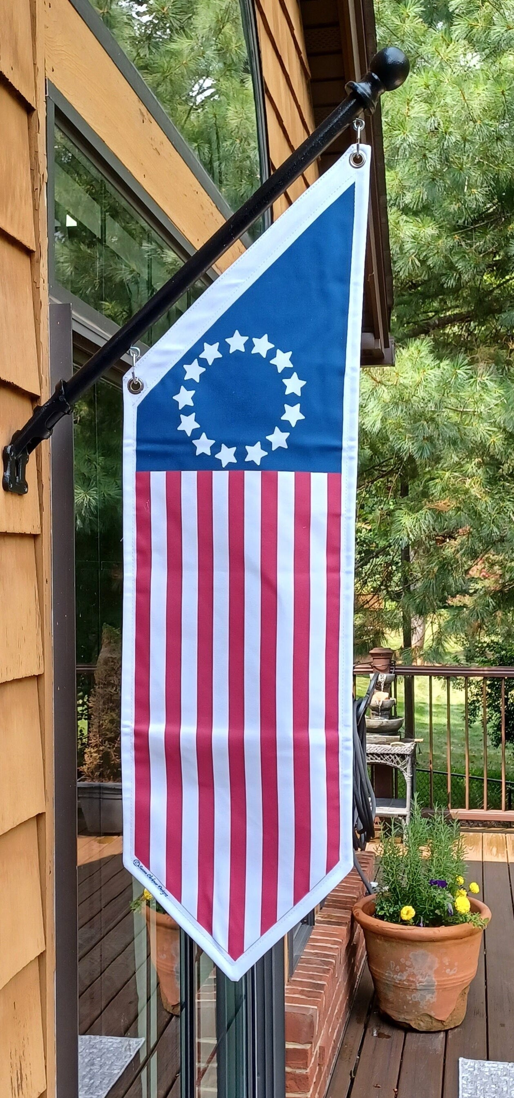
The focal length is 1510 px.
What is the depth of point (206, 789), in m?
1.929
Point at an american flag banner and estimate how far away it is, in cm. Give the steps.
Location: (247, 581)
Edge pixels: (221, 963), (339, 159)
Size in pixels = sqrt((339 - 221)**2 + (963 - 159)**2) = 813 px
Actual size ~ 102.8 cm
Depth = focal length * actual size / size in pixels = 1510 * 102.8 / 813 = 190.9 cm
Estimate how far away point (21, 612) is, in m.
1.847
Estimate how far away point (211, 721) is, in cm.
191.2
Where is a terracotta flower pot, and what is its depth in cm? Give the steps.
Location: (421, 967)
Edge pixels: (354, 907), (466, 1006)
Size in pixels = sqrt((466 - 354)**2 + (1006 - 907)**2) = 149 px
Actual size ~ 42.3 cm
Depth = focal length * actual size / size in pixels = 1510 * 42.3 / 149 = 428.7 cm
